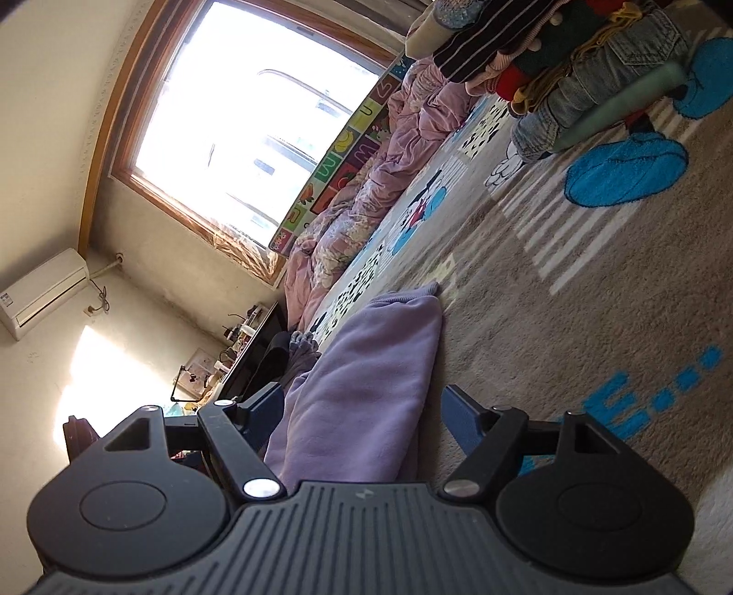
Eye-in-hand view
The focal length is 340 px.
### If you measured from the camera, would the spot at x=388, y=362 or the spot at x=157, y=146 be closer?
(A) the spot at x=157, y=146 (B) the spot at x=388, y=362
(B) the spot at x=388, y=362

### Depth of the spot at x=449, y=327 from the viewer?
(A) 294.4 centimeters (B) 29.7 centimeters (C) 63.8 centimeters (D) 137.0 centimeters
(B) 29.7 centimeters

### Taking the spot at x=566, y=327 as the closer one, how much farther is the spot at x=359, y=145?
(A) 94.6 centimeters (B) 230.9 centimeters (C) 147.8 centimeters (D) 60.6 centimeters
(C) 147.8 centimeters

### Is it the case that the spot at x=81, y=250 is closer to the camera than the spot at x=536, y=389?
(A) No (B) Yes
(A) No

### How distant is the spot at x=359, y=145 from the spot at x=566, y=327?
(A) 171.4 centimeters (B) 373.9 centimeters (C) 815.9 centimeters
(A) 171.4 centimeters

